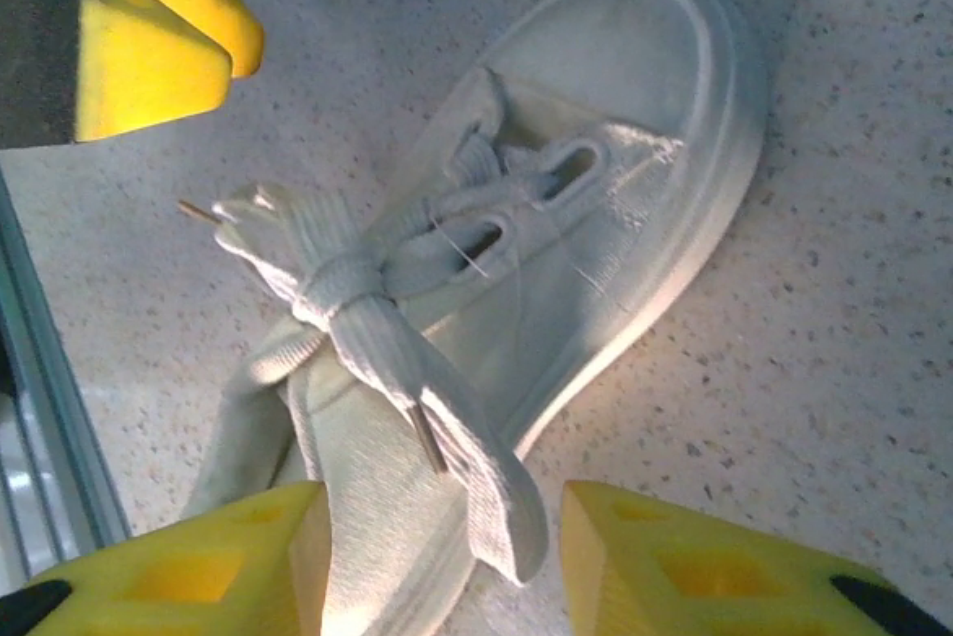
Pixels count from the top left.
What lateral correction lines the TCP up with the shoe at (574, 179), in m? right: 0.035 m
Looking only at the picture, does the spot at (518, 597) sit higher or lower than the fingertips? lower
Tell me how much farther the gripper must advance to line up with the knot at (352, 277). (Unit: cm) roughly 6.9 cm
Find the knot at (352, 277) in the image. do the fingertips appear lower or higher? lower
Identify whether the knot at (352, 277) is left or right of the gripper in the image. left
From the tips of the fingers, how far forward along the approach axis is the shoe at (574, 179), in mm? roughly 93 mm
